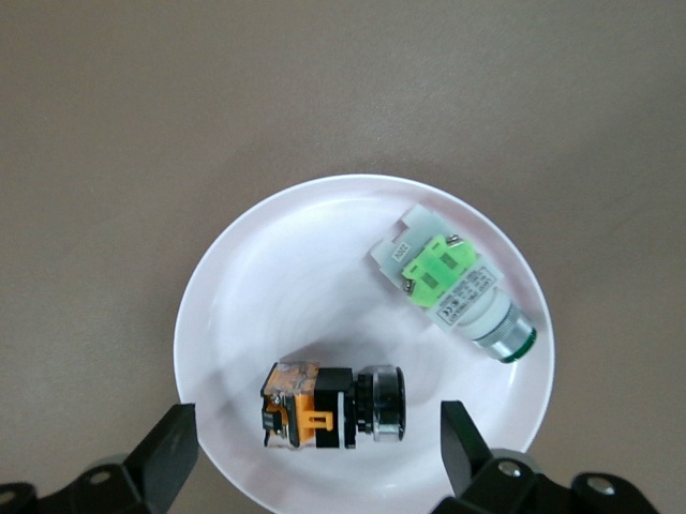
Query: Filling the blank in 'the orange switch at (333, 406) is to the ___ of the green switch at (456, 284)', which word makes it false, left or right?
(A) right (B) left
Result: (A) right
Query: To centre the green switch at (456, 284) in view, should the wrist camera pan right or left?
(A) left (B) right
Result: (B) right
